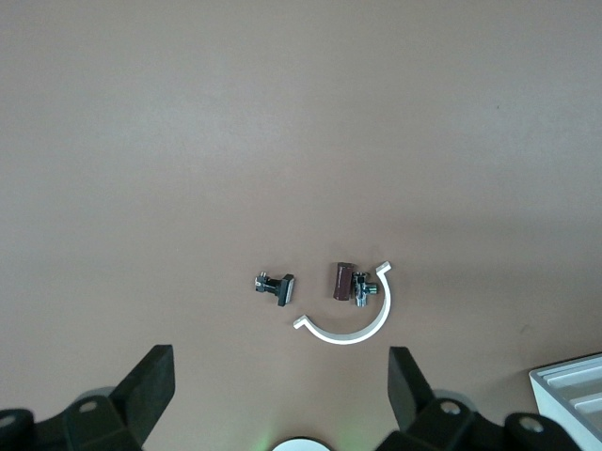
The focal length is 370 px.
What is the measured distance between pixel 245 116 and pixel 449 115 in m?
0.330

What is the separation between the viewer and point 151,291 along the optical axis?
668 mm

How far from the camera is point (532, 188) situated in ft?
1.952

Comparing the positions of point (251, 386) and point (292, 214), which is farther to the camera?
point (251, 386)

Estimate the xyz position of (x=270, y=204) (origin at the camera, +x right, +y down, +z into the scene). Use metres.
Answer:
(-0.058, -0.043, 0.627)

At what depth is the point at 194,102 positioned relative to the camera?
0.604 meters

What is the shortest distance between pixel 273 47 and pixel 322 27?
83 mm

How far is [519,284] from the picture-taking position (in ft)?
2.049

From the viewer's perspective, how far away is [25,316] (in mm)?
691

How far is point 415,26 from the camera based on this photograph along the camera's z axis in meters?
0.564

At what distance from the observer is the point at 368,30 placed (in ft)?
1.866

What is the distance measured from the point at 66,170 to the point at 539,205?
2.667 ft

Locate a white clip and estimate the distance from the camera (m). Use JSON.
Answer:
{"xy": [350, 339], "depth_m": 0.643}

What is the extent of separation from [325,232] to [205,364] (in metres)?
0.340

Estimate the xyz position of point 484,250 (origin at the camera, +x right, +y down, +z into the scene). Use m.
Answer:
(0.308, 0.036, 0.618)

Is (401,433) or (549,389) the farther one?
(549,389)

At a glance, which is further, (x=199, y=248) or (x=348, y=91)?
(x=199, y=248)

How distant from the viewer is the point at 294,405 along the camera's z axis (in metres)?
0.691
